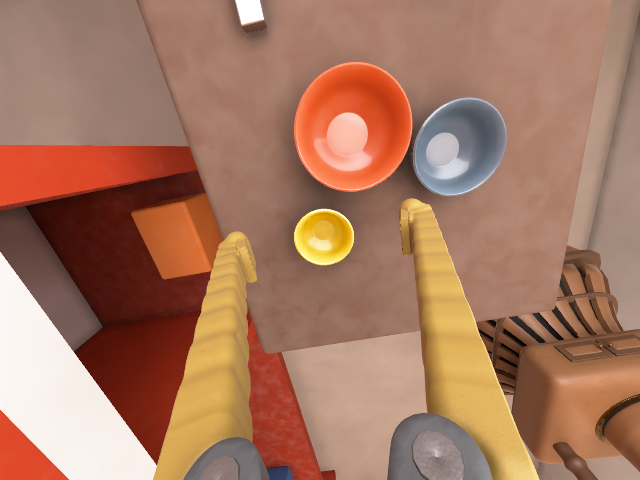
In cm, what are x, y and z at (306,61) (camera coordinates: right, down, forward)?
(-1.5, -20.0, 27.0)

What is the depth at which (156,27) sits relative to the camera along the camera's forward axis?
0.26 m

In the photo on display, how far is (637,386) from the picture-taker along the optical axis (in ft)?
1.91

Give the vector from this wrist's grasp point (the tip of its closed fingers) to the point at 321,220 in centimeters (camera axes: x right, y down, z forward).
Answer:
(-0.2, -2.2, 9.5)

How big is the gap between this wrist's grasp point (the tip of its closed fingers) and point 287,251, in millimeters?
132

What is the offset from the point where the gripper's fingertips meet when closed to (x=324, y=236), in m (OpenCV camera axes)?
(0.002, 0.000, 0.104)

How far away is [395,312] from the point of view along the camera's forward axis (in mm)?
393

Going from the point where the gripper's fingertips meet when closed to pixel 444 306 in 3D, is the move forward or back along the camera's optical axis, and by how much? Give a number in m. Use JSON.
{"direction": "back", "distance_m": 0.143}

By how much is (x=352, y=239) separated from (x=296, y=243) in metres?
0.07

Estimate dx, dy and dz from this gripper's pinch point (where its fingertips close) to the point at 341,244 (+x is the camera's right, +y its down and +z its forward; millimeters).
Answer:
(25, 11, 96)

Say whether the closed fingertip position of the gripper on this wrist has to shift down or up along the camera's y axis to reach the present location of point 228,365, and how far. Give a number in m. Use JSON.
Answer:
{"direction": "down", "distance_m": 0.050}

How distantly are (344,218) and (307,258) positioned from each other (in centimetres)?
7.1

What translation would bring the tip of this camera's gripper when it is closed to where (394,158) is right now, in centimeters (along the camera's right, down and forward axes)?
(7.7, -8.4, 2.9)

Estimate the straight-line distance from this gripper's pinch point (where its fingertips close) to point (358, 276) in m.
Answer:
0.16

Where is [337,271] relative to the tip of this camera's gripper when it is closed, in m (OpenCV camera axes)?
(0.022, 0.052, 0.131)

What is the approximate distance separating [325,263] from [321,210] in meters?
0.07

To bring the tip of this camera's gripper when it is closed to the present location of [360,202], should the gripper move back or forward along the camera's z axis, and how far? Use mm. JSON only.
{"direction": "forward", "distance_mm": 94}

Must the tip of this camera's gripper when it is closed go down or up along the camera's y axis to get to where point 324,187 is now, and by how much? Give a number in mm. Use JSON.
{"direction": "up", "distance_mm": 65}

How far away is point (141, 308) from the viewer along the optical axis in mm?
950

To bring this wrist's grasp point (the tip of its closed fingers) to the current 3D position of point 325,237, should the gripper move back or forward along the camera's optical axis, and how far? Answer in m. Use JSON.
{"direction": "forward", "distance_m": 0.104}
